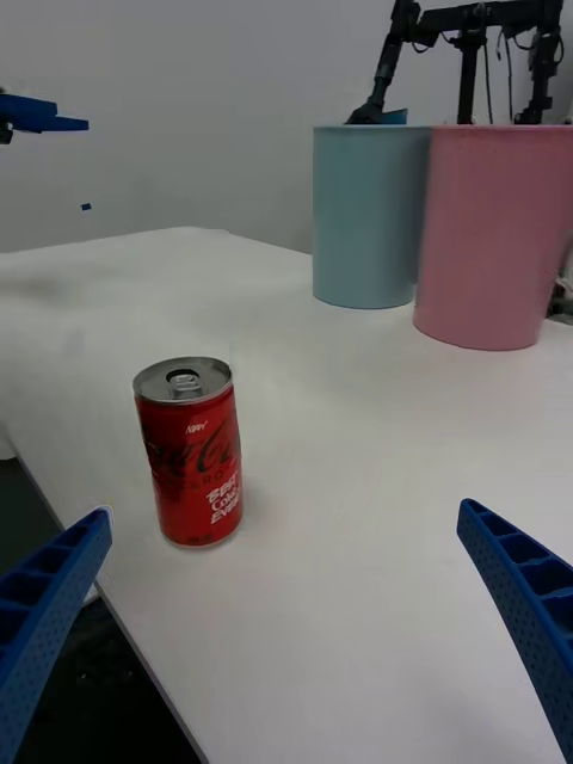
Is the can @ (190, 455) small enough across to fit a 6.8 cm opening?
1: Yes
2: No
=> 1
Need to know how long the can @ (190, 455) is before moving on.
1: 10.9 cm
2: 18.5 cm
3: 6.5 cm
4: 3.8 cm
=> 1
